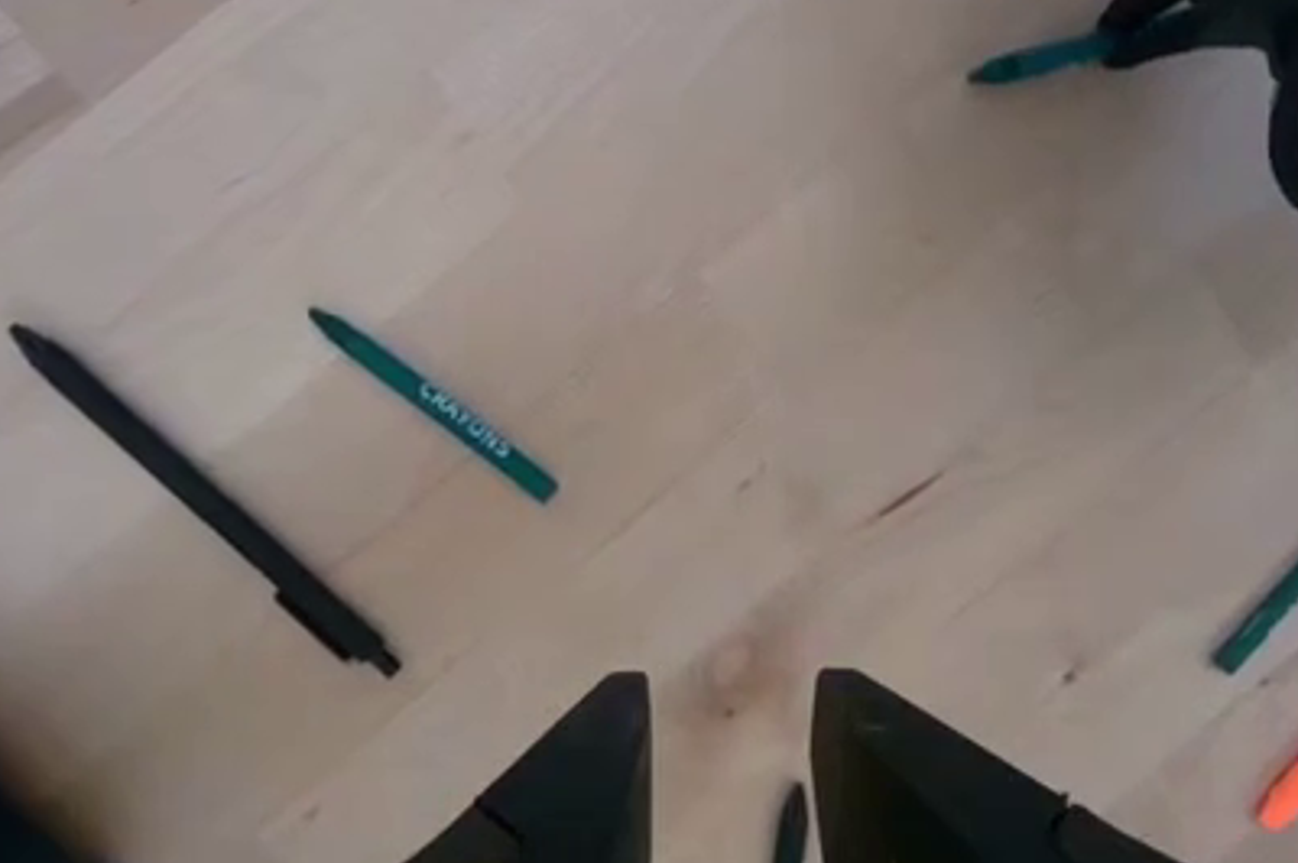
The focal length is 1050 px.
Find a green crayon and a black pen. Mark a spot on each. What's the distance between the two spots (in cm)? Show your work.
Green crayon: at (436, 403), depth ~ 31.7 cm
Black pen: at (306, 598), depth ~ 32.0 cm
Difference across the image ~ 7.1 cm
Depth difference = 32.0 - 31.7 = 0.3 cm
Straight-line distance = sqrt(difference across the image**2 + depth difference**2) = sqrt(7.1**2 + 0.3**2) = 7.1 cm
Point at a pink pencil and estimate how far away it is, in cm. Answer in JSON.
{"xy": [1286, 799], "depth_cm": 38.1}
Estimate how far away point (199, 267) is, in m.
0.30
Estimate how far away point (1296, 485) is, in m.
0.37
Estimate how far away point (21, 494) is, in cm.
30.7
